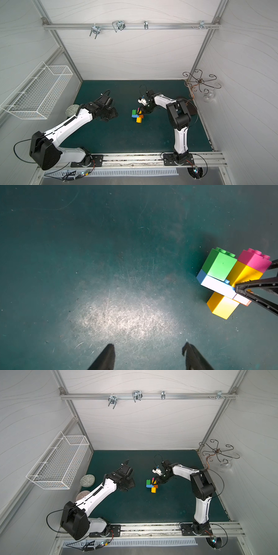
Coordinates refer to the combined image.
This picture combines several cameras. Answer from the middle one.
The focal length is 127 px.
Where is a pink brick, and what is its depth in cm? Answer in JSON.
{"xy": [254, 260], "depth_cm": 19.7}
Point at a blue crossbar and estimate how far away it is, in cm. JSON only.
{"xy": [215, 285], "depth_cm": 21.4}
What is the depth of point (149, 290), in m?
0.218
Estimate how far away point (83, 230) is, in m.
0.177
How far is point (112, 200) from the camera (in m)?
0.181
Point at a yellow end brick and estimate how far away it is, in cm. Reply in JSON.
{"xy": [222, 306], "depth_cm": 23.0}
